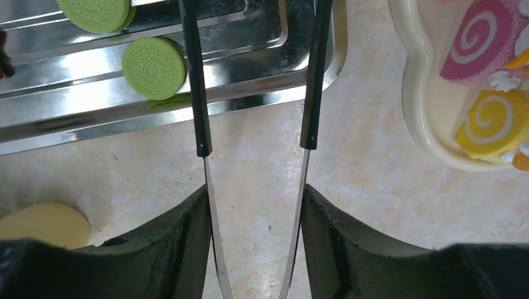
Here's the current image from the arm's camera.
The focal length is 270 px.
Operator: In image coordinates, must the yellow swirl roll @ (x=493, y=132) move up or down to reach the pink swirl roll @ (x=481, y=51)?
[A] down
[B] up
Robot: B
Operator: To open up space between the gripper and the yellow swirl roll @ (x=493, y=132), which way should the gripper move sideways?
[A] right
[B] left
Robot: B
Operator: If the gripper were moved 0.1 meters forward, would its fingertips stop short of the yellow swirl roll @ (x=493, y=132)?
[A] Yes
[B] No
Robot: B
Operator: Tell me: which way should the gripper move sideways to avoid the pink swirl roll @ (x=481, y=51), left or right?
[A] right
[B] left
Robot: B
